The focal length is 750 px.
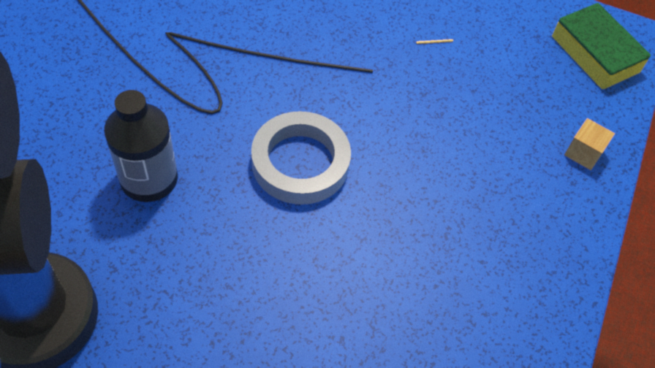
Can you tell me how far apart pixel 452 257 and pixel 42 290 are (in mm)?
417

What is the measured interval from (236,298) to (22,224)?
27.5 centimetres

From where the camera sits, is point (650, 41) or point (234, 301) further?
point (650, 41)

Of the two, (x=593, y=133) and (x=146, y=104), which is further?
(x=593, y=133)

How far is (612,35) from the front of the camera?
3.164 ft

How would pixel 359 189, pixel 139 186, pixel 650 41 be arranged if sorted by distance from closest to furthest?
pixel 139 186 → pixel 359 189 → pixel 650 41

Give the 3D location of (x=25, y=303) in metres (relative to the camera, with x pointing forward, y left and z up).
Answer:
(0.649, 0.260, -0.103)

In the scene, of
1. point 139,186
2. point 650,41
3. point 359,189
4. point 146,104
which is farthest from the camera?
point 650,41

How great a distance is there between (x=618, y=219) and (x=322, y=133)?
0.351 meters

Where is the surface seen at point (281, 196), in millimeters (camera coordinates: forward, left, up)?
(832, 51, -14)

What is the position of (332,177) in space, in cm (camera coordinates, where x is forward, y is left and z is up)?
(83.1, -0.6, 0.7)

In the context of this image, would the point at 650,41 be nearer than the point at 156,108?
No

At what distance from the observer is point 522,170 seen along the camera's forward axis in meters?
0.883

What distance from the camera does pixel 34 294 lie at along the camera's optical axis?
2.134ft

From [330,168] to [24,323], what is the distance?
35.0 cm

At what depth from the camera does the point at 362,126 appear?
2.959 feet

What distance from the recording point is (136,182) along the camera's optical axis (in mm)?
794

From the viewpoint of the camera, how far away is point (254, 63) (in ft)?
3.099

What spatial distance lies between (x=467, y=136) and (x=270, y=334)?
343mm

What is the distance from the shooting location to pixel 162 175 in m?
0.798

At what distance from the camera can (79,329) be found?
2.327 feet

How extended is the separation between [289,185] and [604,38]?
1.508 ft

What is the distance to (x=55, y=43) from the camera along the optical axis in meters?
0.941
